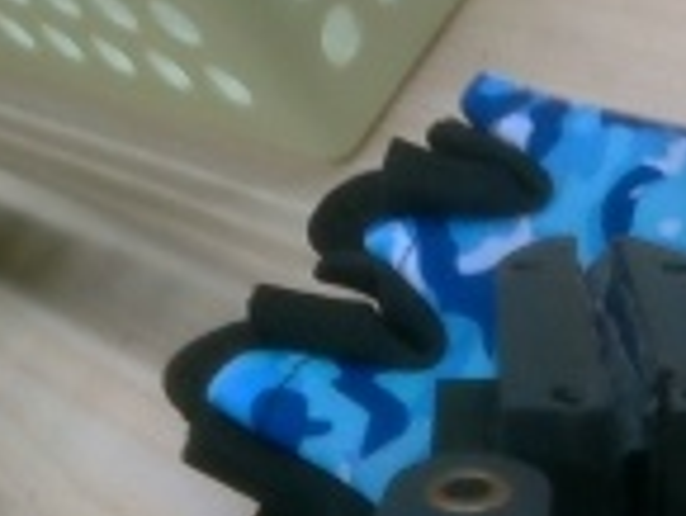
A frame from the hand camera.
Quick check: how far is the surface at (7, 248) from the surface at (139, 281)? I need it in cm. Answer: 3.5 centimeters.
Compute the depth of the surface at (645, 205) in camera coordinates. I need it in cm. Answer: 10.7 centimeters.
i need the depth for the surface at (59, 21)
I need it in cm. Answer: 19.4 centimeters.
How far are the surface at (589, 224) and the surface at (470, 59) from each other? I need it in cm. Answer: 8.3 centimeters.
